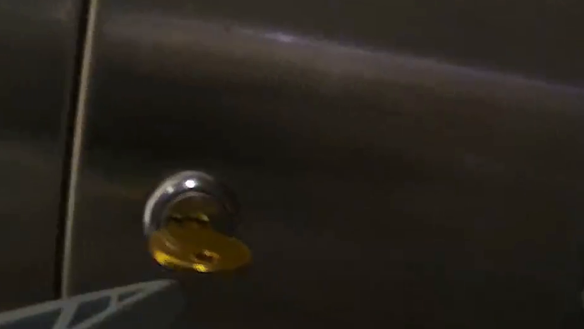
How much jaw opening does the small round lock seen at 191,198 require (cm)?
2.2 cm.
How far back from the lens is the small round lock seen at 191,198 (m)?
0.145 m.
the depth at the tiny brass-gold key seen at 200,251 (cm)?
13.9 cm.
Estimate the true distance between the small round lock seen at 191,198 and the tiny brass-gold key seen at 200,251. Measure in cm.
1.4 cm.
